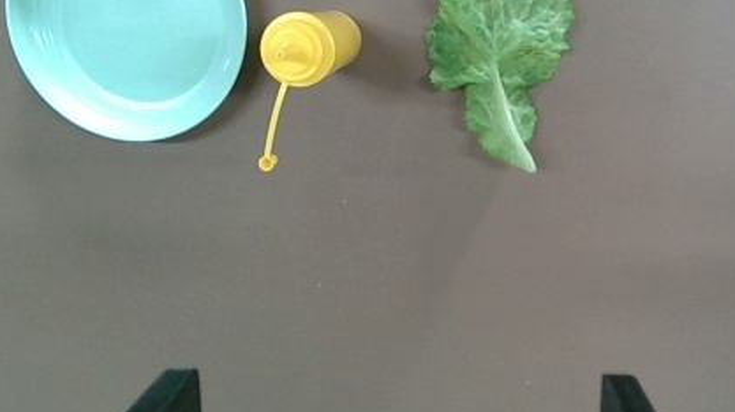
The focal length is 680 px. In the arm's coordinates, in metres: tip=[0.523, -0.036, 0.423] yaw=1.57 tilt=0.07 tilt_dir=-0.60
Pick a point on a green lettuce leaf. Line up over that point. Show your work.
Green lettuce leaf: pixel (501, 25)
Going straight down, the gripper lands at: (455, 123)
Gap right in the image ≈ 0.038 m
Gap up in the image ≈ 0.083 m
Image right, in the arm's axes = (cos(yaw), sin(yaw)) = (cos(1.57), sin(1.57)) = (0.001, 1.000)
Image up, in the arm's axes = (-sin(yaw), cos(yaw)) = (-1.000, 0.001)
Move = gap right × image right + gap up × image up = 0.038 × (0.001, 1.000) + 0.083 × (-1.000, 0.001) = (-0.083, 0.038) m
Goal = tip + move = (0.523, -0.036) + (-0.083, 0.038) = (0.440, 0.002) m
Distance to move = √((-0.083)² + 0.038²) = 0.091 m
Lined up before the move (within 0.02 m)? 0.091 ≥ 0.02, so no
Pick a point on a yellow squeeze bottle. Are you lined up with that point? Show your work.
Yellow squeeze bottle: pixel (304, 46)
Going straight down, the gripper lands at: (455, 123)
Gap right in the image ≈ -0.089 m
Gap up in the image ≈ 0.072 m
Image right, in the arm's axes = (cos(yaw), sin(yaw)) = (cos(1.57), sin(1.57)) = (0.001, 1.000)
Image up, in the arm's axes = (-sin(yaw), cos(yaw)) = (-1.000, 0.001)
Move = gap right × image right + gap up × image up = -0.089 × (0.001, 1.000) + 0.072 × (-1.000, 0.001) = (-0.072, -0.089) m
Goal = tip + move = (0.523, -0.036) + (-0.072, -0.089) = (0.451, -0.125) m
Distance to move = √((-0.072)² + (-0.089)²) = 0.114 m
Lined up (within 0.02 m)? 0.114 ≥ 0.02, so no
